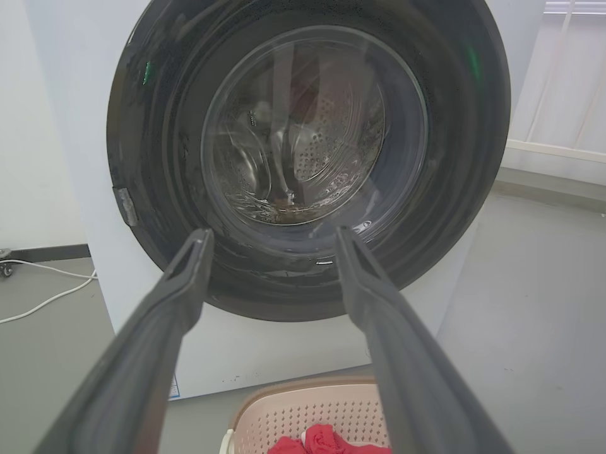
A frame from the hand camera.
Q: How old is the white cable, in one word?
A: Unknown
Q: How much distance separates the camera from point (135, 180)?
A: 34.1 cm
Q: Compute the depth of point (477, 263) in camera coordinates.
A: 108.3 cm
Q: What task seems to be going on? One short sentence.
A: The gripper seems to be doing laundry at a washing machine.
Q: Find the distance between point (492, 261) and the camera.
A: 109.3 cm
Q: Between the white railing seen at (604, 157) and the basket seen at (294, 410), which is further from where the shot was taken?
A: the white railing
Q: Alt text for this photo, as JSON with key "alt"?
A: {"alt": "Gripper fingers in front of a round, dark-rimmed washing machine door, with a basket of red fabric below"}
